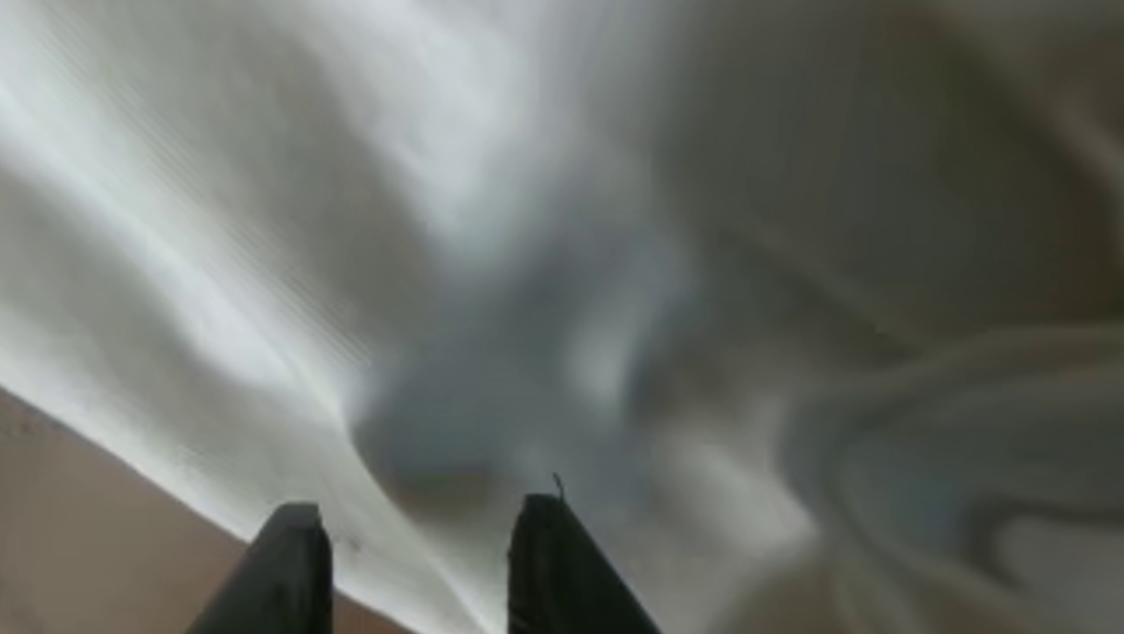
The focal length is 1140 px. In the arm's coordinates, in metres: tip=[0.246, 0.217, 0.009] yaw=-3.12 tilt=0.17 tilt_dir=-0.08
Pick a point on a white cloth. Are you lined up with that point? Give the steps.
White cloth: pixel (695, 26)
Going straight down, the gripper lands at: (439, 488)
Error right in the image ≈ 0.019 m
Error up in the image ≈ 0.046 m
Image right, in the arm's axes = (cos(yaw), sin(yaw)) = (cos(-3.12), sin(-3.12)) = (-1.000, -0.022)
Image up, in the arm's axes = (-sin(yaw), cos(yaw)) = (0.022, -1.000)
Move = error right × image right + error up × image up = 0.019 × (-1.000, -0.022) + 0.046 × (0.022, -1.000) = (-0.018, -0.046) m
Target = tip + move = (0.246, 0.217) + (-0.018, -0.046) = (0.228, 0.171) m
Length of the move = √((-0.018)² + (-0.046)²) = 0.049 m
Lined up (within 0.02 m)? 0.049 ≥ 0.02, so no
